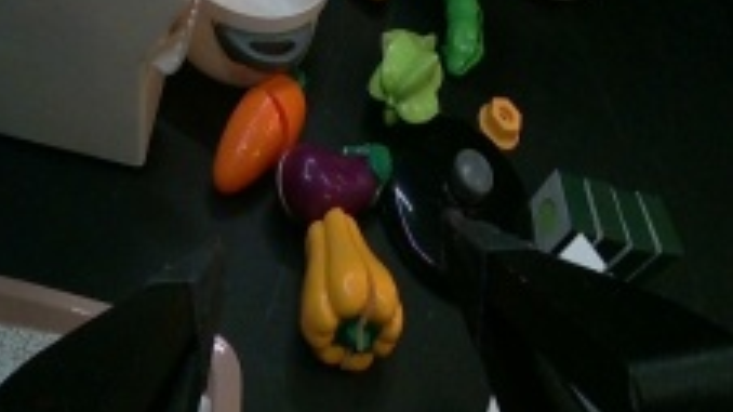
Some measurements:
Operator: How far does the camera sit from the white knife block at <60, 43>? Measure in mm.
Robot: Approximately 234 millimeters.
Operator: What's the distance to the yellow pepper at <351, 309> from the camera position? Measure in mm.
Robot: The yellow pepper at <351, 309> sits about 239 millimeters away.
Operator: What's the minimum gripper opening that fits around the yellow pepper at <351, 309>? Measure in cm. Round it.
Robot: It measures about 5 centimeters.
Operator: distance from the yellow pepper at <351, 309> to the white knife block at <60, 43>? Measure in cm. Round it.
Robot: Best guess: 16 centimeters.
